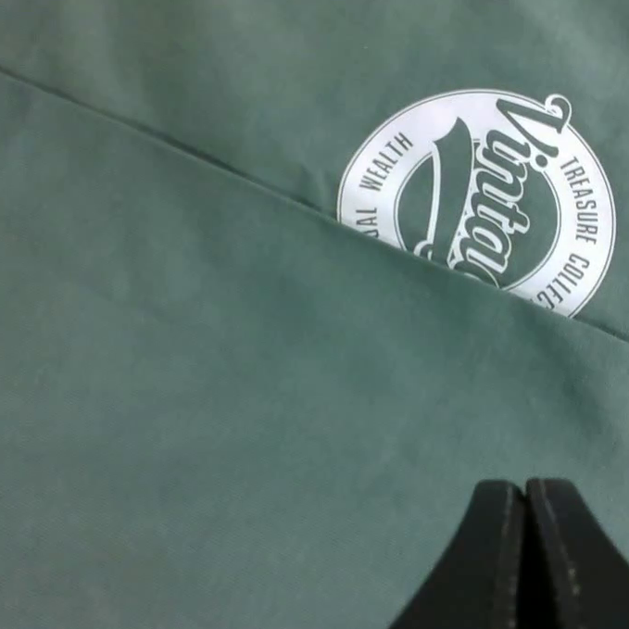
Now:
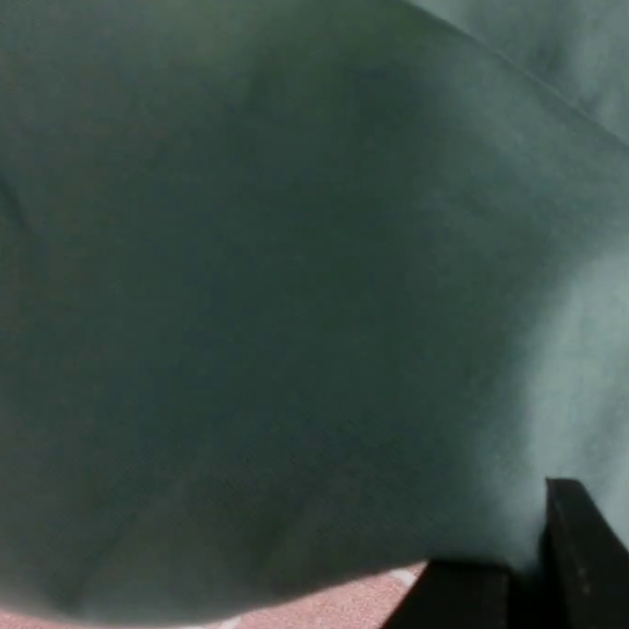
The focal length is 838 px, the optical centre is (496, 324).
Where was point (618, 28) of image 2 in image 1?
out of view
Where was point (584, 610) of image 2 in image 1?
on the gripper
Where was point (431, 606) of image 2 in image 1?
on the gripper
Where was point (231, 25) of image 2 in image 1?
out of view
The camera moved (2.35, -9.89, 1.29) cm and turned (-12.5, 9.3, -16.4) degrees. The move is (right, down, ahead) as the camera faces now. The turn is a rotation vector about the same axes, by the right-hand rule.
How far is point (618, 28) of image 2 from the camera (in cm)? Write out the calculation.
Same point in image 1: out of view, so can't triangulate
Estimated depth ≈ 24.1 cm
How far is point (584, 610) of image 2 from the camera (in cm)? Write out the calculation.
Same point in image 1: it moves with the camera, so can't triangulate
Estimated depth ≈ 8.1 cm
